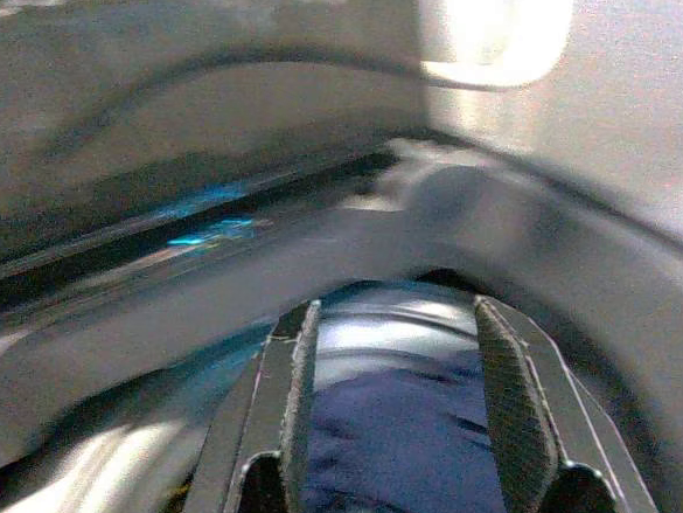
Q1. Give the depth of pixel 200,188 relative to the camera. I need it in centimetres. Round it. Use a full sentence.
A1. In camera coordinates, pixel 200,188 has a depth of 31 centimetres.

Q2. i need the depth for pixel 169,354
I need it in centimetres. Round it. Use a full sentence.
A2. The estimated depth of pixel 169,354 from the camera is 32 centimetres.

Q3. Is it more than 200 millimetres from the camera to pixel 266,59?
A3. yes

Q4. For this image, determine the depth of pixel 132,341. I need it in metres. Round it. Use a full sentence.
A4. Along the camera's viewing axis, pixel 132,341 is 0.29 metres out.

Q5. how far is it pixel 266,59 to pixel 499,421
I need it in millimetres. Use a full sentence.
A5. The straight-line distance between pixel 266,59 and pixel 499,421 is 266 millimetres.

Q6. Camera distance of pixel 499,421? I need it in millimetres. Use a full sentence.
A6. Seen from the camera, pixel 499,421 lies at a depth of 90 millimetres.

